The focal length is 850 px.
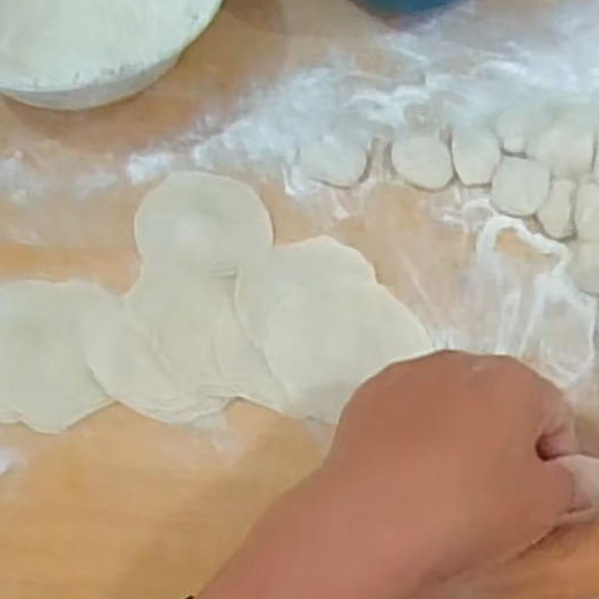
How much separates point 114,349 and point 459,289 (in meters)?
0.159

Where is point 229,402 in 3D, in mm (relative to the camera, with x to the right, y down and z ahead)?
(-30, 44, 364)

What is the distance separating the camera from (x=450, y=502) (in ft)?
0.865

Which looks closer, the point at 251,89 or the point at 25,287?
the point at 25,287

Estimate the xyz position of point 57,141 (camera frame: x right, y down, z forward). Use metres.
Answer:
(-0.127, -0.083, 0.438)

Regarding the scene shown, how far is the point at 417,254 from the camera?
0.402 m

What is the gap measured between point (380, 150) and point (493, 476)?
20.4cm

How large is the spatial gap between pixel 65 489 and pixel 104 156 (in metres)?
0.172

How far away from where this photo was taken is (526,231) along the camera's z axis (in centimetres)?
40.7

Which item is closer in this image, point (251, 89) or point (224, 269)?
point (224, 269)

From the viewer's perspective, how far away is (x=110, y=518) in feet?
1.125

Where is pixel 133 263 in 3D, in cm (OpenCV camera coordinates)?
(-7.8, -1.7, 39.3)

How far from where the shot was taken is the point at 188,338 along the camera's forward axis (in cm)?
36.7

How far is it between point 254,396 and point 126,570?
0.282 ft

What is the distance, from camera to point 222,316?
0.370m

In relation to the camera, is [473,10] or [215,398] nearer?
[215,398]

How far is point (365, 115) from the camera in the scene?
44.0 centimetres

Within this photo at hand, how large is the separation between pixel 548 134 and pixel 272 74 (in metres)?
0.150

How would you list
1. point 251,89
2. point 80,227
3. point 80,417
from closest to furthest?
1. point 80,417
2. point 80,227
3. point 251,89

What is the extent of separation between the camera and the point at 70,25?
16.97 inches

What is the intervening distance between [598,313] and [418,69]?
0.165 meters

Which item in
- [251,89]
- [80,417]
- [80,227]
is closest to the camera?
[80,417]

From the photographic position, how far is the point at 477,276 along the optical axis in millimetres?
397
